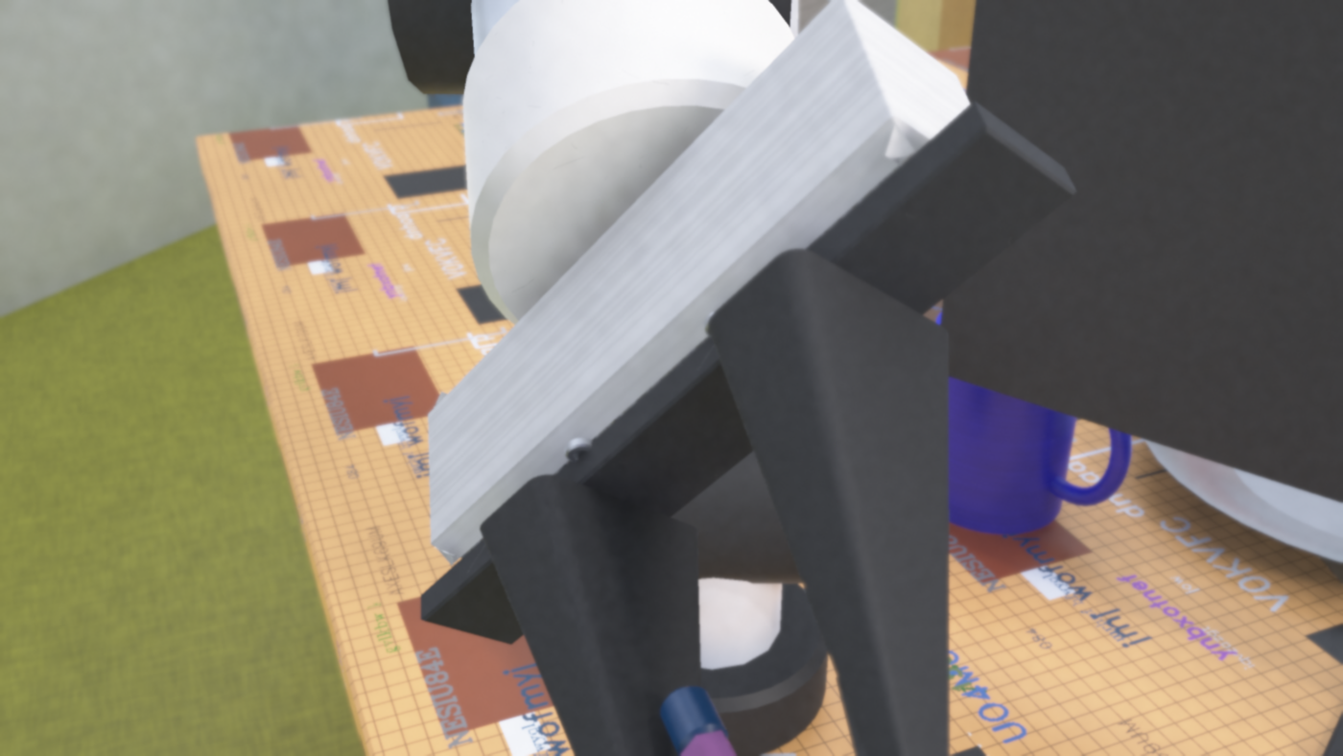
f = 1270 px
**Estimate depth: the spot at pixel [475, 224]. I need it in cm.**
The spot at pixel [475, 224] appears at a camera distance of 21.7cm.

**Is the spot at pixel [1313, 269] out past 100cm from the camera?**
Nope

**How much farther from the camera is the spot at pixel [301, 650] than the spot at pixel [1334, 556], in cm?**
The offset in depth of the spot at pixel [301, 650] relative to the spot at pixel [1334, 556] is 112.3cm.

